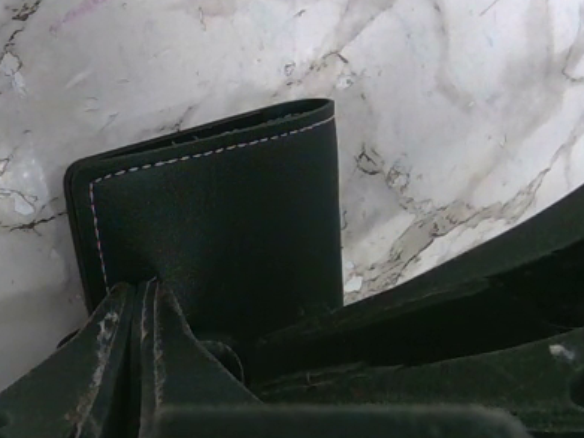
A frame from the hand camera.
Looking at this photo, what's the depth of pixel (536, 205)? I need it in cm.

29.3 cm.

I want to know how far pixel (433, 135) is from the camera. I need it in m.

0.232 m.

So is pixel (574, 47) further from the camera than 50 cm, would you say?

No.

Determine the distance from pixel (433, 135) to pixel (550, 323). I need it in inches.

4.6 in.

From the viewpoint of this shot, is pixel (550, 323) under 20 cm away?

Yes.

